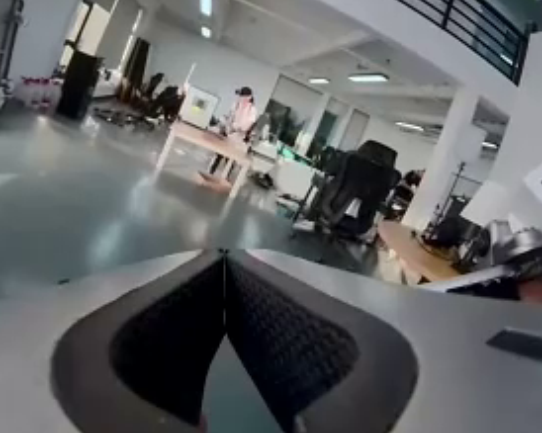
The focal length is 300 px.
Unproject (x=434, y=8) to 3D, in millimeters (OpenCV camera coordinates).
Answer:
(2162, -2348, 2949)

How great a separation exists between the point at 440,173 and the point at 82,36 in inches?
237.74

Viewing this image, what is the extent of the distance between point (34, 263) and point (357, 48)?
4725 mm

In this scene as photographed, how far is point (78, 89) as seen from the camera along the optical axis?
3497 mm

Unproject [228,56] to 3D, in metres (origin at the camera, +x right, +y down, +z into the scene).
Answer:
(-0.703, -2.796, 4.724)

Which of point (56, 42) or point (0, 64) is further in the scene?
point (56, 42)

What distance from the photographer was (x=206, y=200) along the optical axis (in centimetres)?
285.4

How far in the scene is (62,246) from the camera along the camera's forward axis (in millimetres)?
1283

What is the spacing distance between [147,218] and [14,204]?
862mm

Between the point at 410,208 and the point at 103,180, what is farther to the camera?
the point at 410,208

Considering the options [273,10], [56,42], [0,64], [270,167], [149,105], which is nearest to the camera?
[0,64]

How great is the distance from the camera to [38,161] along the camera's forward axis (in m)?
1.77

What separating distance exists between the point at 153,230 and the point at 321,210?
1.52 metres

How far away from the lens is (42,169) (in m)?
1.71

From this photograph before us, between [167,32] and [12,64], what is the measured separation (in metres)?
2.92

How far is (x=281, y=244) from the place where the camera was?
273.7 centimetres

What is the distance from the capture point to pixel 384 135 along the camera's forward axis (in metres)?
5.99

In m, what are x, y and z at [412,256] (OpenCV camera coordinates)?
(0.496, 0.157, 1.088)

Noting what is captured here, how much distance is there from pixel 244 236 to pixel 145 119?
3.65m

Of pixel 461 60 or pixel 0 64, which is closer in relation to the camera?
pixel 0 64

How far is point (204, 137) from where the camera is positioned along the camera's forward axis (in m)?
3.20

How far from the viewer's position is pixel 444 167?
367.1 centimetres

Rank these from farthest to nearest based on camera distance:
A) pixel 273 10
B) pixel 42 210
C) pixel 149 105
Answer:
pixel 149 105 > pixel 273 10 > pixel 42 210
